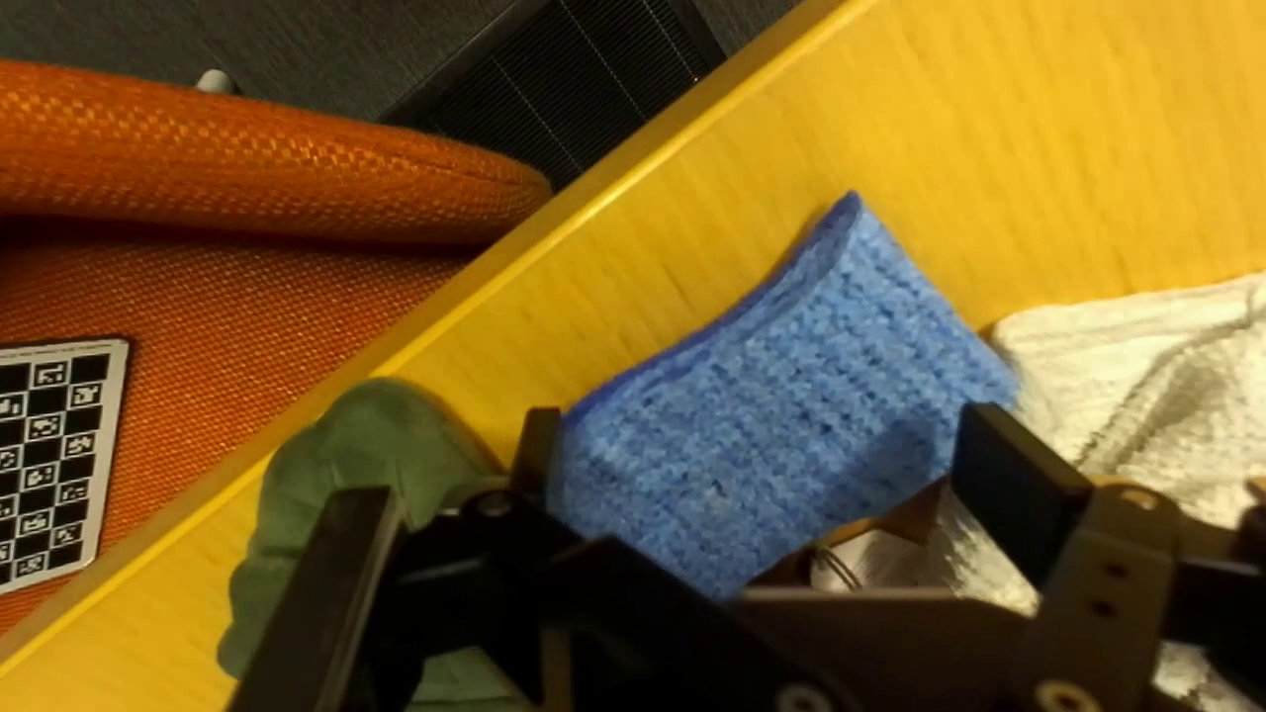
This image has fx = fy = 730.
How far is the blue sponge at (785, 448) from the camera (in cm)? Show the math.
Physical span ≈ 5.7 cm
Edge pixels: (696, 333), (843, 522)
Apparent span = √((843 - 696)² + (522 - 333)²) = 239 px
Distance from the camera = focal length · physical span / apparent span = 730 · 5.7 / 239 = 17.4 cm
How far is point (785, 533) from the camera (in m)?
0.172
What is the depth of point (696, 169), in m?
0.158
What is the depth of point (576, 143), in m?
0.866
